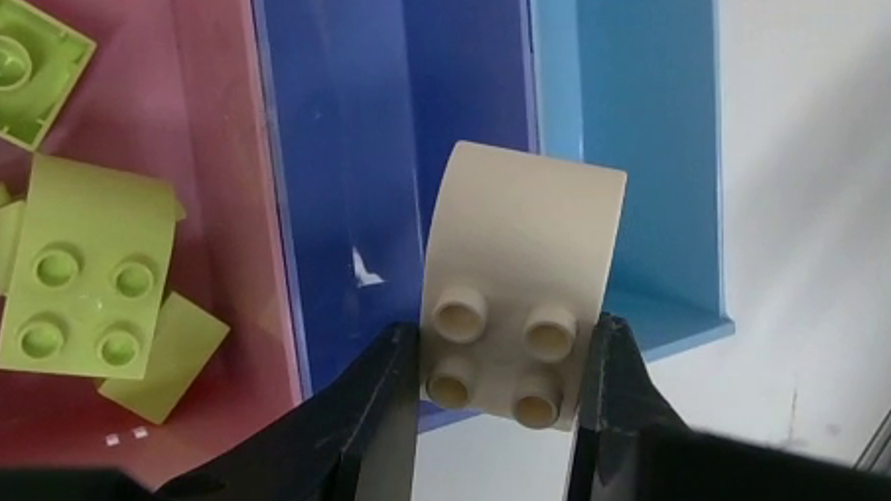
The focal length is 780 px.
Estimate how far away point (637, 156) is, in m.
0.283
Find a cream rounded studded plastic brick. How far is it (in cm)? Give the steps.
Pixel: (519, 251)
Edges: (487, 412), (538, 157)
Size in pixels = √((538 - 487)² + (412 - 157)²) = 260 px
Real size ≈ 4.8 cm
Depth = focal length · real size / size in pixels = 780 · 4.8 / 260 = 14.4 cm
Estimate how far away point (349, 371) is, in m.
0.118
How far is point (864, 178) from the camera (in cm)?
42.0
